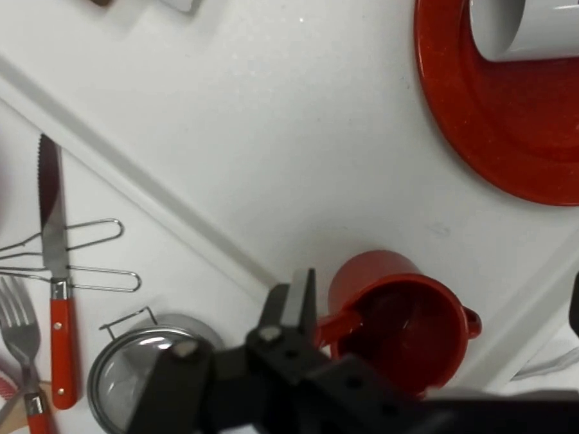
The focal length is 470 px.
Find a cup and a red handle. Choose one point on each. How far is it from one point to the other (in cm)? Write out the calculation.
Cup: pixel (524, 29), depth ~ 27.4 cm
Red handle: pixel (62, 314), depth ~ 33.4 cm
Difference in the image plane ~ 35.2 cm
Depth difference = 33.4 - 27.4 = 6.0 cm
Straight-line distance = sqrt(difference in the image plane**2 + depth difference**2) = sqrt(35.2**2 + 6.0**2) = 35.7 cm
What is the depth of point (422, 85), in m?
0.32
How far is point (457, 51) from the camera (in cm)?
32.6
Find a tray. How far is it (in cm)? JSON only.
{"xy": [239, 108], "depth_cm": 33.1}
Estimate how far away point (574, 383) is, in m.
0.40
